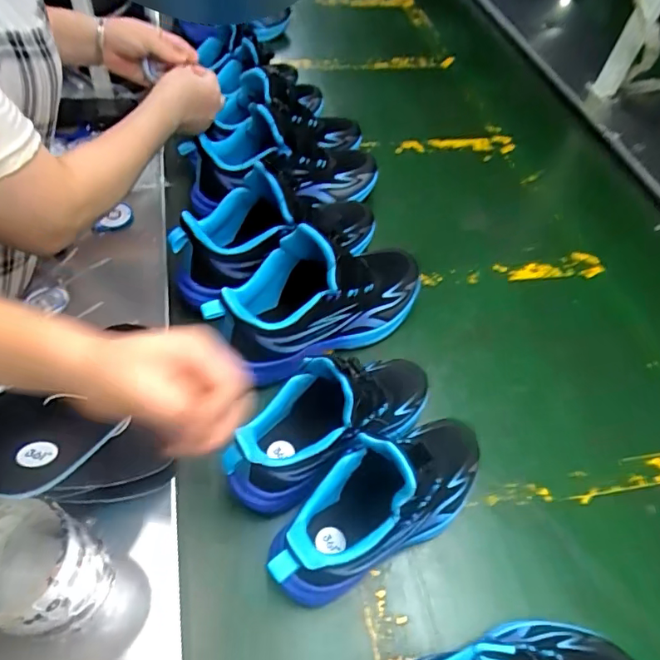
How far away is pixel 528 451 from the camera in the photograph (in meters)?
0.572

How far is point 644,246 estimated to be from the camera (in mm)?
864

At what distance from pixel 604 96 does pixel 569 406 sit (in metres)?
0.810

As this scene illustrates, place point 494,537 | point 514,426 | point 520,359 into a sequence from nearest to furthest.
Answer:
1. point 494,537
2. point 514,426
3. point 520,359

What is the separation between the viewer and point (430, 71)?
3.740ft

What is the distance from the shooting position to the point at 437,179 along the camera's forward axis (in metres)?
0.953

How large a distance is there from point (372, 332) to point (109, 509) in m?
0.340

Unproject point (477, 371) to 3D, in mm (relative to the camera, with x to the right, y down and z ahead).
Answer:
(181, 52, 631)

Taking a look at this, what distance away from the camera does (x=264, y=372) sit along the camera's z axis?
555mm

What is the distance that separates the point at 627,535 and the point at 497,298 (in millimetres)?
326

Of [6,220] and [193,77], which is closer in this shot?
[6,220]

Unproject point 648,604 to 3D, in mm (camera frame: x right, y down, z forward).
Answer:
(302, 261, 493)

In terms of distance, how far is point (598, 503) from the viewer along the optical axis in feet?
1.791

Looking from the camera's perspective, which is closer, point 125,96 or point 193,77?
point 193,77

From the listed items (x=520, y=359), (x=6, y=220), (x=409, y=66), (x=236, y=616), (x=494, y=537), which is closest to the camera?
(x=6, y=220)

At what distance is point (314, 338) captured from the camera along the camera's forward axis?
55.6 centimetres

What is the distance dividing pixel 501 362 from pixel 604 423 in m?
0.132

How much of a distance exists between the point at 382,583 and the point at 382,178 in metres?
0.681

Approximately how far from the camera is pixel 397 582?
1.552 ft

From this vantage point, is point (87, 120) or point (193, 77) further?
point (87, 120)

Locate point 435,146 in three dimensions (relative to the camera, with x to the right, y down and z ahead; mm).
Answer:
(191, -335, 938)

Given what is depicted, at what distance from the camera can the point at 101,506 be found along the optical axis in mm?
439

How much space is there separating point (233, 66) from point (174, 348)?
727 mm
